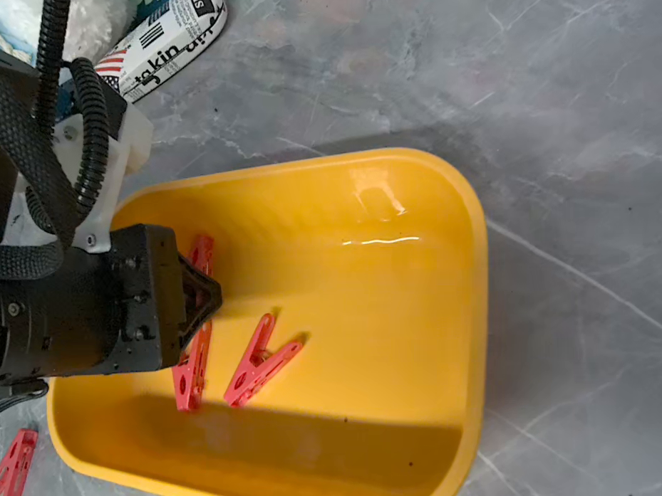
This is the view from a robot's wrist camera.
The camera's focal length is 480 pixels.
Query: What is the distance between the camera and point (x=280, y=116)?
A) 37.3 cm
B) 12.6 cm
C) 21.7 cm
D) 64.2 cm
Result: A) 37.3 cm
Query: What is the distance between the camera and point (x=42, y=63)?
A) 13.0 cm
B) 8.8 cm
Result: A) 13.0 cm
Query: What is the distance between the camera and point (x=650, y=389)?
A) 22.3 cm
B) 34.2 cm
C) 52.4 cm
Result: A) 22.3 cm
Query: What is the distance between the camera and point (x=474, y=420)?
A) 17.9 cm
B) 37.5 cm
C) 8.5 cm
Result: A) 17.9 cm
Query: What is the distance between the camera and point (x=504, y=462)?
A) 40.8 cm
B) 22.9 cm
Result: B) 22.9 cm
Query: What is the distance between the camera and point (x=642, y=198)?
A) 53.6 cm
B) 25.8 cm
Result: B) 25.8 cm
